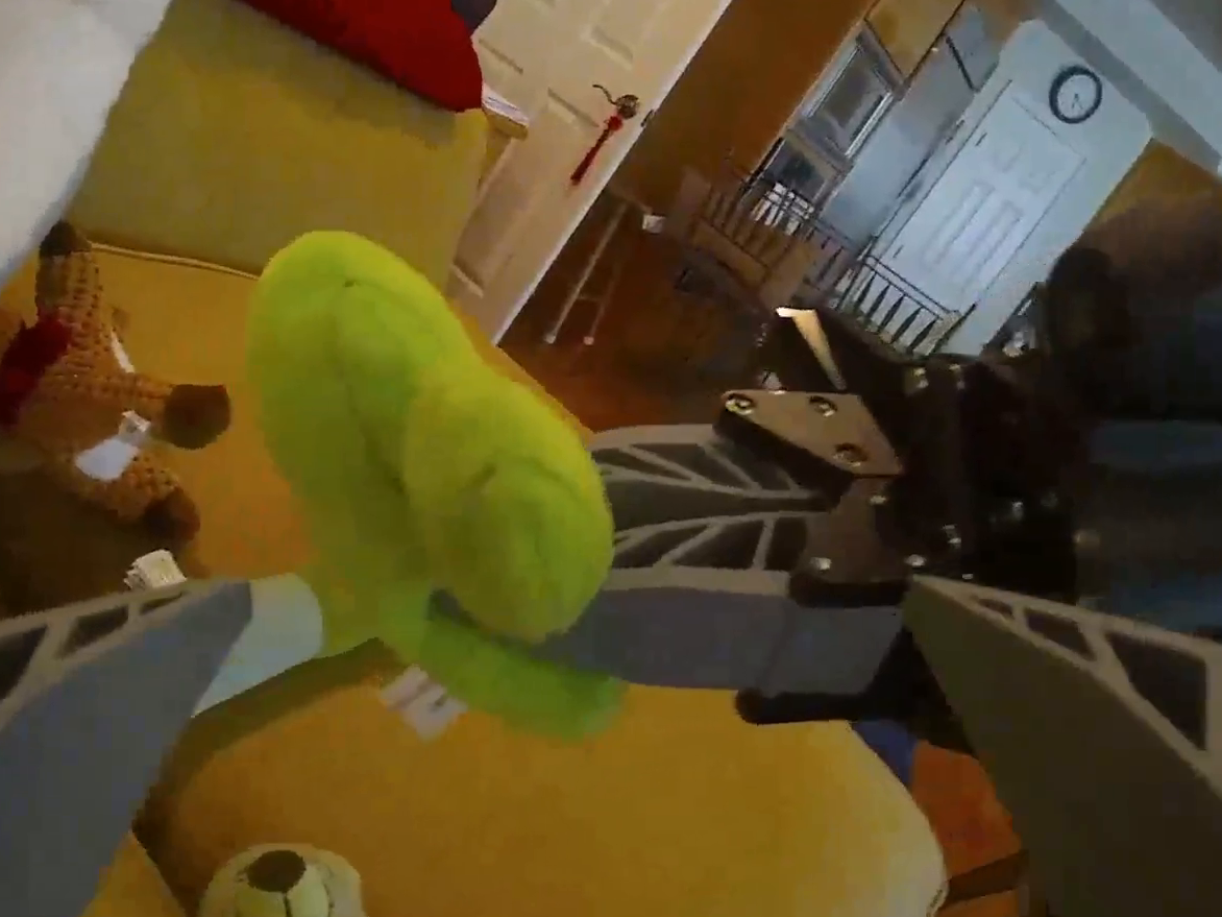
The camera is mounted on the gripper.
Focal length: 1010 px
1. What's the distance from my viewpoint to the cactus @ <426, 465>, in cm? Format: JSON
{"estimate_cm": 14.1}
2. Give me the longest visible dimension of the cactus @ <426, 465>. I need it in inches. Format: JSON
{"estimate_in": 3.4}
